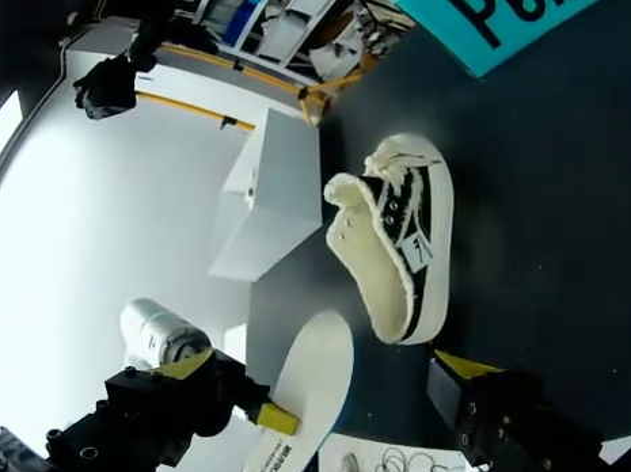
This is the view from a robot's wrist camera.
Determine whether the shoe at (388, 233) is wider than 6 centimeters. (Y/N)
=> Y
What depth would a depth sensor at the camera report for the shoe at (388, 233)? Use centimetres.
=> Roughly 25.7 centimeters from the viewpoint.
